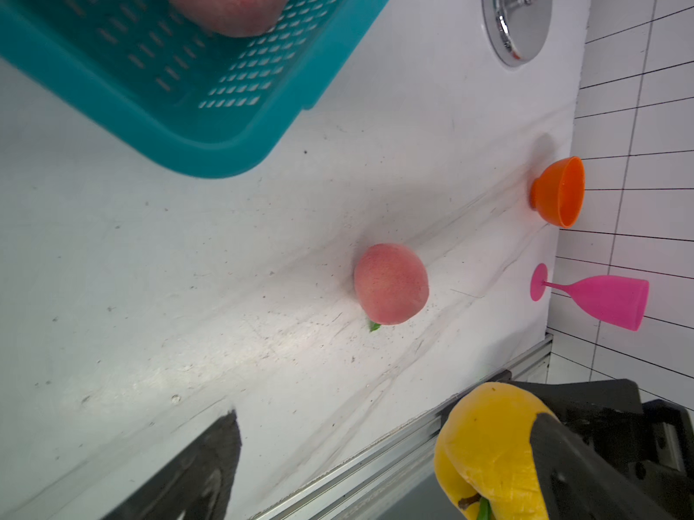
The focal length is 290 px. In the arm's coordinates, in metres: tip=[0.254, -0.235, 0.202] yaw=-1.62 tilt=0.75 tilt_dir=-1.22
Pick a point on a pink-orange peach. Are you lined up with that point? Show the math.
Pink-orange peach: at (391, 275)
Where the gripper would land if lowered vertically: (226, 291)
Gap right in the picture ≈ 0.123 m
Gap up in the picture ≈ 0.004 m
Picture right, in the arm's axes = (cos(yaw), sin(yaw)) = (cos(-1.62), sin(-1.62)) = (-0.049, -0.999)
Picture up, in the arm's axes = (-sin(yaw), cos(yaw)) = (0.999, -0.049)
Move = gap right · picture right + gap up · picture up = 0.123 · (-0.049, -0.999) + 0.004 · (0.999, -0.049) = (-0.002, -0.123) m
Target = tip + move = (0.254, -0.235) + (-0.002, -0.123) = (0.252, -0.358) m
Length of the move = √((-0.002)² + (-0.123)²) = 0.123 m
Lined up (within 0.02 m)? 0.123 ≥ 0.02, so no
